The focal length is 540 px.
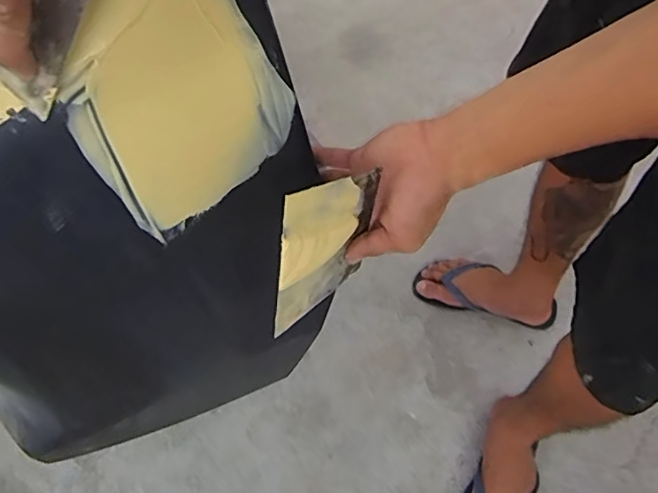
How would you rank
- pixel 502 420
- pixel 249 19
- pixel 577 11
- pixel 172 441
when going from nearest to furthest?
pixel 249 19
pixel 577 11
pixel 502 420
pixel 172 441

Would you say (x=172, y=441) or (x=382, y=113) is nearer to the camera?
(x=172, y=441)

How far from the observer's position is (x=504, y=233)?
112.7 centimetres

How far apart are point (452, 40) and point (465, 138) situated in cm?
108.3

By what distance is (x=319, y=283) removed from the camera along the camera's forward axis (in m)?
0.44

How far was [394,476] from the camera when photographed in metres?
0.95

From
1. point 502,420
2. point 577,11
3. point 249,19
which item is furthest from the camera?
point 502,420

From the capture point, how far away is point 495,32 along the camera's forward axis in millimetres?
1328

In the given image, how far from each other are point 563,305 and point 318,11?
3.103ft

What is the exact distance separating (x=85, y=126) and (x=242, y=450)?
2.593ft

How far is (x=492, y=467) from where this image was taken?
87.6 cm

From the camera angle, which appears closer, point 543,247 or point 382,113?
point 543,247

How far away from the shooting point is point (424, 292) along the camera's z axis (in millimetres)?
1053

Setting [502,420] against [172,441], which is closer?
[502,420]

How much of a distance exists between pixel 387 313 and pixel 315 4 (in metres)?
0.86

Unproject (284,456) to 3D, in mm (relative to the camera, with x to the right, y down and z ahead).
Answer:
(-79, 372, 951)

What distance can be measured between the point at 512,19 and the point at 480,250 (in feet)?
2.07

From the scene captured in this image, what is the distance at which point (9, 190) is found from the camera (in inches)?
12.27

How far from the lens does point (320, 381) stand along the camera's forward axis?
1000mm

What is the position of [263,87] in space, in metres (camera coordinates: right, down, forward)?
(-0.045, -0.110, 0.370)

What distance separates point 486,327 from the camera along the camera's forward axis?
41.64 inches

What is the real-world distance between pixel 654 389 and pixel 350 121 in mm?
916

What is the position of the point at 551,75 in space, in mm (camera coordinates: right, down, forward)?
(140, -108, 340)
